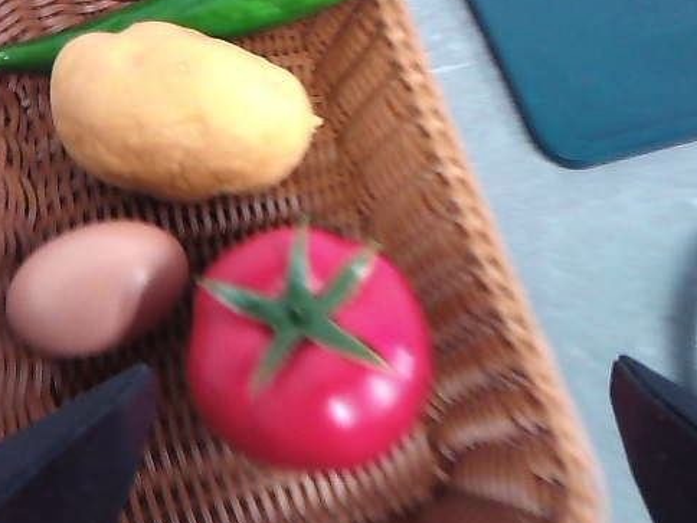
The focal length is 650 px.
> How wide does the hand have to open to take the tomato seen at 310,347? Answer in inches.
The tomato seen at 310,347 is roughly 3.0 inches across.
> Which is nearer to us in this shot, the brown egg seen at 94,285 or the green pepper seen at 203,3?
Checking the brown egg seen at 94,285 against the green pepper seen at 203,3, the one with less depth is the brown egg.
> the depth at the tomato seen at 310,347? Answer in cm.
The distance from the camera to the tomato seen at 310,347 is 19.6 centimetres.
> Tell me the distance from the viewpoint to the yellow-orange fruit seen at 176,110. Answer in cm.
The z-distance from the camera to the yellow-orange fruit seen at 176,110 is 23.2 centimetres.
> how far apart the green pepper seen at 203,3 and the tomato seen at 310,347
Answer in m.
Measured point to point, the green pepper seen at 203,3 and the tomato seen at 310,347 are 0.164 metres apart.
